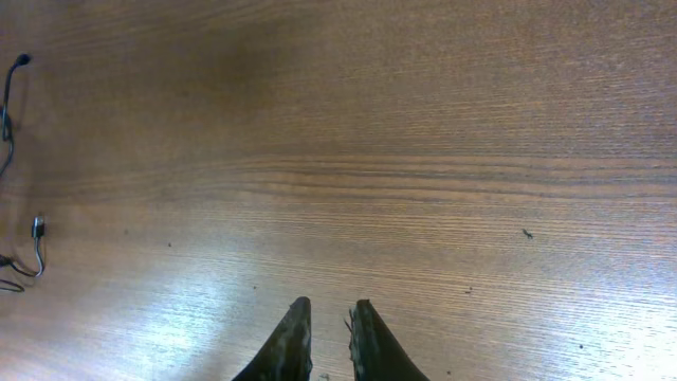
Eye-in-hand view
- What is the direct line distance between the point at (172, 141) and the point at (193, 128) in m?
- 0.031 m
- Distance from camera: which is greater, the point at (317, 123) or the point at (84, 313)?
- the point at (84, 313)
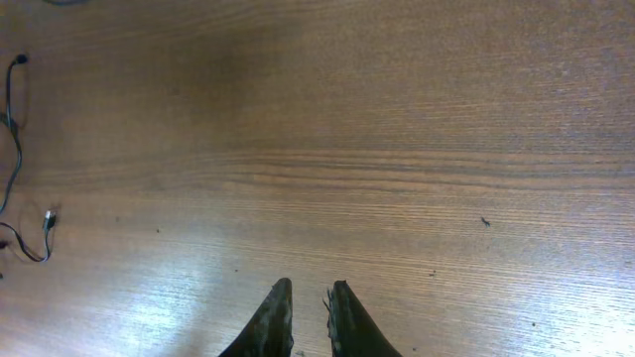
- What is the direct line distance between the point at (199, 273) and the point at (104, 32) in m?
- 0.323 m
- Distance from camera: which is greater, the point at (244, 274) or the point at (119, 324)?
- the point at (119, 324)
